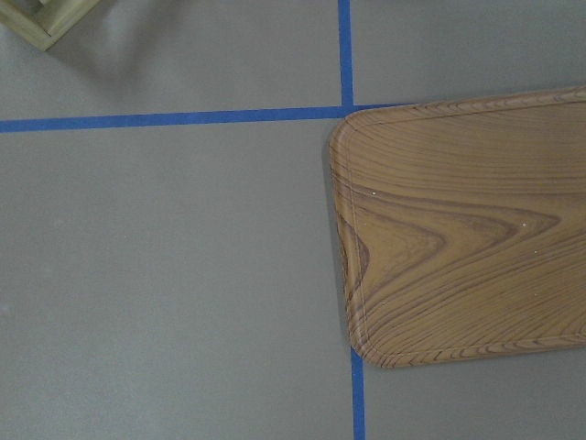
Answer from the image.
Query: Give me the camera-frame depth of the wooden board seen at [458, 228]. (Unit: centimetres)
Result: 35.2 centimetres
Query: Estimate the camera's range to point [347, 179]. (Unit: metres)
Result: 0.352 metres
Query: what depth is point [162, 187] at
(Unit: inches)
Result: 14.3 inches
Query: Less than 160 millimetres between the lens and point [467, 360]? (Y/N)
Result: N
